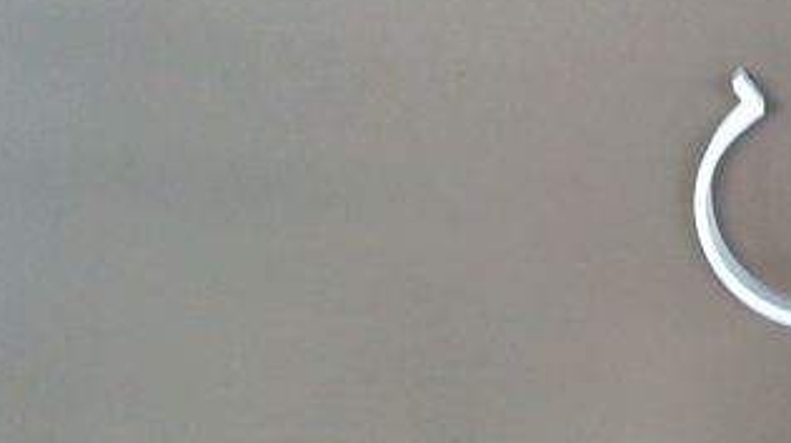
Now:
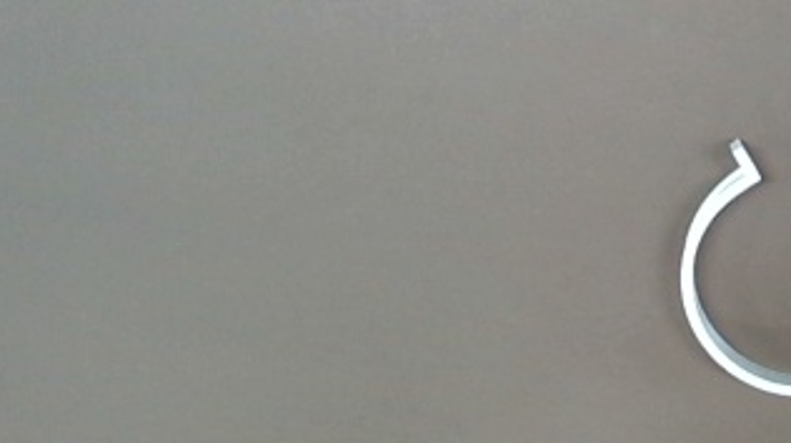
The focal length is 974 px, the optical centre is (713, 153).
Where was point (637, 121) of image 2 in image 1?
[637, 60]
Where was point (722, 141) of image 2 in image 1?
[725, 72]
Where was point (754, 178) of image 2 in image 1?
[761, 109]
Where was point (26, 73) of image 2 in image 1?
[77, 71]
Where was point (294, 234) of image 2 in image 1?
[330, 200]
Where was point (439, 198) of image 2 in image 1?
[457, 155]
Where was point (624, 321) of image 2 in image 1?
[649, 262]
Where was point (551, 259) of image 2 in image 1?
[571, 206]
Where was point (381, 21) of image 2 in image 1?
out of view
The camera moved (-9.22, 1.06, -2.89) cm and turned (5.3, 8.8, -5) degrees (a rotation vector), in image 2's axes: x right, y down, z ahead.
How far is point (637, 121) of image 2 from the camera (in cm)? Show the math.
In image 1: (637, 60)
Lens distortion: small
Corrected for the turn = (637, 60) rotated by (-5.3, -8.8, 5) degrees = (489, 136)
Parallax in x = 489 - 637 = -148 px
Pixels from centre = 489 - 713 = -224 px
Depth = (focal length * move right - pixels from centre * move ahead) / parallax = (974 * (-9.22) - (-224) * (-2.89)) / (-148) = (-8980.28 - 647.36) / (-148) = -9627.64 / (-148) = 65.1 cm
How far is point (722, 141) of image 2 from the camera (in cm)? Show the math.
In image 1: (725, 72)
Lens distortion: small
Corrected for the turn = (725, 72) rotated by (-5.3, -8.8, 5) degrees = (578, 157)
Parallax in x = 578 - 722 = -144 px
Pixels from centre = 578 - 713 = -135 px
Depth = (focal length * move right - pixels from centre * move ahead) / parallax = (974 * (-9.22) - (-135) * (-2.89)) / (-144) = (-8980.28 - 390.15) / (-144) = -9370.43 / (-144) = 65.1 cm
